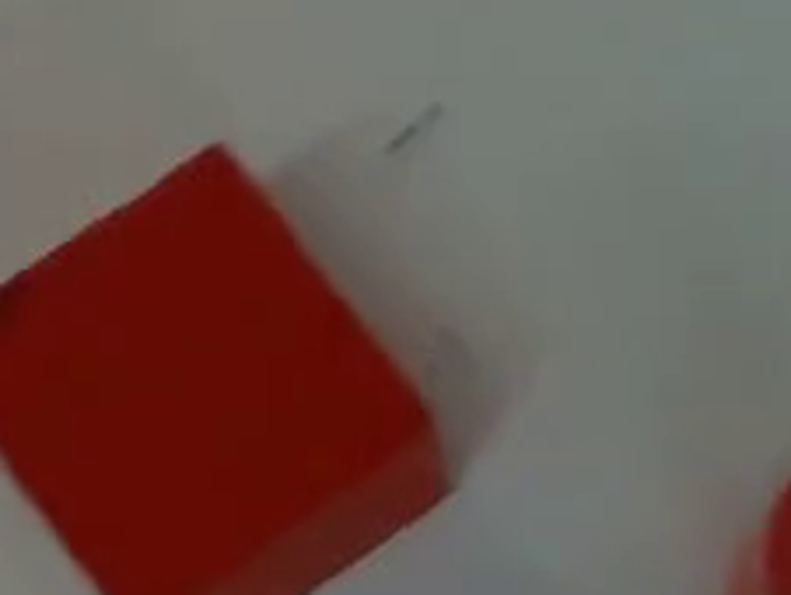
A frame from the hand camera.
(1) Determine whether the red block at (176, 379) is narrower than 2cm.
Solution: nope
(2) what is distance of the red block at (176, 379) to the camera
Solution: roughly 27.1cm
